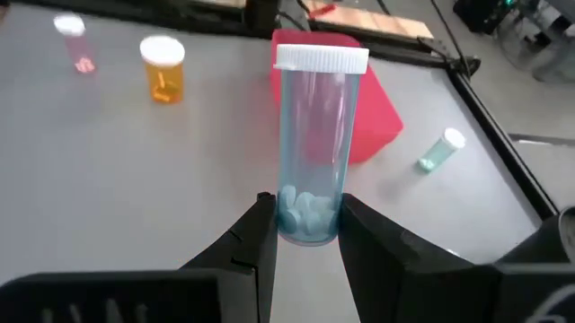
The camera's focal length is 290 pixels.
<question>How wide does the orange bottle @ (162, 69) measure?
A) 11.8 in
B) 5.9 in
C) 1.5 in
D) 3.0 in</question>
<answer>C</answer>
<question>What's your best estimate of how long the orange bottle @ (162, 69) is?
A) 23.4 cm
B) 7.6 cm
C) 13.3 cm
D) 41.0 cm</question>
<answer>B</answer>
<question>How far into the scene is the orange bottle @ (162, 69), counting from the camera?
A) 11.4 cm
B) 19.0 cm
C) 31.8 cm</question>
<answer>C</answer>
